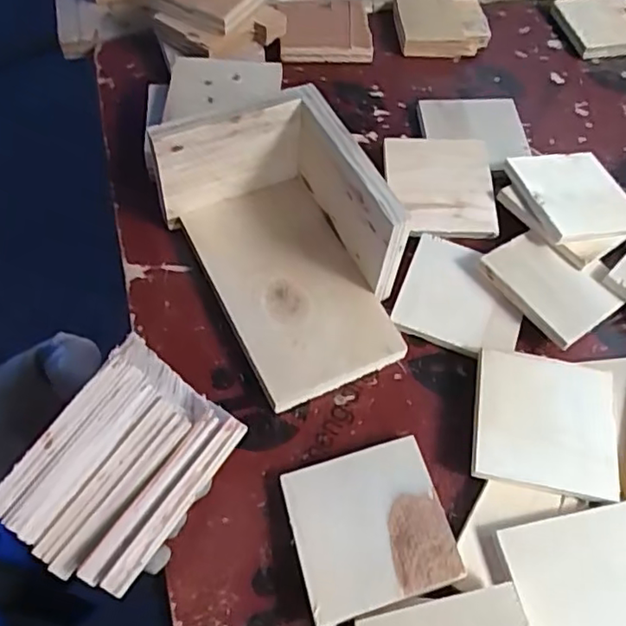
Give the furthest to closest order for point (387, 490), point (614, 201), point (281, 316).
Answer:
point (614, 201)
point (281, 316)
point (387, 490)

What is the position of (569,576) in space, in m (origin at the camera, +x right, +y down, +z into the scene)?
(0.149, 0.153, 0.358)

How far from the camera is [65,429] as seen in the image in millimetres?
277

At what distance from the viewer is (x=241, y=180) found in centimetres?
46.9

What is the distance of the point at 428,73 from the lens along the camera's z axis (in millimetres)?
608

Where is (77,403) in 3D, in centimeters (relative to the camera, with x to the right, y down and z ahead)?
(-10.6, 4.1, 27.7)

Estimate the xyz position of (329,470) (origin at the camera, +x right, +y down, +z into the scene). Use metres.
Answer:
(0.011, 0.099, 0.386)

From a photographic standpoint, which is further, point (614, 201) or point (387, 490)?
point (614, 201)

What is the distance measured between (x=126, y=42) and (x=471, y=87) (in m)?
0.340

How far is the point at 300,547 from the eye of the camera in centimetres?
36.2

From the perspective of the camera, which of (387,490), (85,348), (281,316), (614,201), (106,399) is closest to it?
(106,399)

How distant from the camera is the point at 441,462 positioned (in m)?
0.403

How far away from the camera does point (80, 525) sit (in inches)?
10.95

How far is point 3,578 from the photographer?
475mm

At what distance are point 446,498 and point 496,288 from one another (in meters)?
0.160

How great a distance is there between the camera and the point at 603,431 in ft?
1.315

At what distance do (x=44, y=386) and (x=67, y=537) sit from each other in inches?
4.17

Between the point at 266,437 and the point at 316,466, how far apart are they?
4.3 cm

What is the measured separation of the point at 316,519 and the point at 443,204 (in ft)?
0.892

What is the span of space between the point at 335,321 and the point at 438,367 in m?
0.082

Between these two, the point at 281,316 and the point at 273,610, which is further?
the point at 281,316

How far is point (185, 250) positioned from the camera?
1.550 ft

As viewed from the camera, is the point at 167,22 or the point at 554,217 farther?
the point at 167,22
